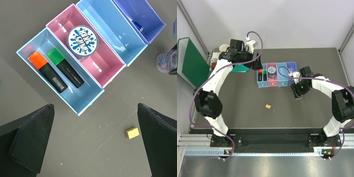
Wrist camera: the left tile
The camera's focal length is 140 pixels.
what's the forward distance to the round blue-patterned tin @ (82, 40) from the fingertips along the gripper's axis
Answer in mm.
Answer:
178 millimetres
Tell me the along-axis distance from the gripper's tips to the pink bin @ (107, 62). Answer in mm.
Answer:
206 millimetres
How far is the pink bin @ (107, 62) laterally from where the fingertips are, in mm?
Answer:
right by 31 millimetres
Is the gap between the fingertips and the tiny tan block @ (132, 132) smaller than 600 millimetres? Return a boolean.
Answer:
true
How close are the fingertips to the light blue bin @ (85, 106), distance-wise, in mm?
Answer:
144 millimetres
